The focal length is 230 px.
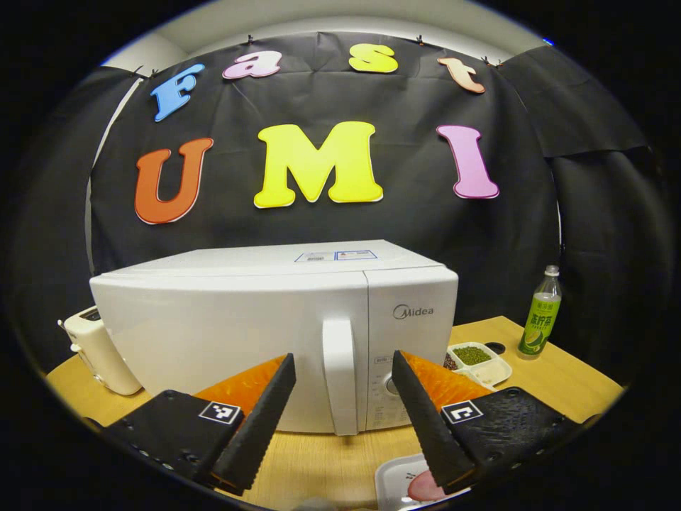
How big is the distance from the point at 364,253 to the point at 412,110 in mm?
632

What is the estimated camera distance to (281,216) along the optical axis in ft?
1.85

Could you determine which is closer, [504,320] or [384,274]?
[384,274]

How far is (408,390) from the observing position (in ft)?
0.33

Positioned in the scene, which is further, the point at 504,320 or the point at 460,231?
the point at 460,231

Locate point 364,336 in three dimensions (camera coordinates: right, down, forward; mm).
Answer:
(18, 66, 155)

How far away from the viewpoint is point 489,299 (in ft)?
1.91

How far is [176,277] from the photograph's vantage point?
153 millimetres

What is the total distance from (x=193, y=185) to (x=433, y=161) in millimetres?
690

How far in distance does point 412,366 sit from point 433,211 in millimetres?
547

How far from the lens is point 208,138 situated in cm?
51.1

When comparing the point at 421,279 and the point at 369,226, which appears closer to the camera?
the point at 421,279

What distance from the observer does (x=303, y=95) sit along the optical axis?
531 millimetres

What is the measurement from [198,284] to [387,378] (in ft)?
0.57

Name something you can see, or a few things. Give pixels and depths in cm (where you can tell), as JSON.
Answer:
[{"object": "white microwave", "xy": [236, 333], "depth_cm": 14.8}, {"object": "green bottle", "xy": [540, 312]}, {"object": "cream toaster", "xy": [98, 348]}, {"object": "wooden table", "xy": [321, 461]}]

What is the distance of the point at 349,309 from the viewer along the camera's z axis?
0.15 metres

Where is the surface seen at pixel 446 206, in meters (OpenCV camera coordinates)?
(0.294, -0.157, 0.569)

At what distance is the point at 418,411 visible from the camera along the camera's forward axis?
8.1cm
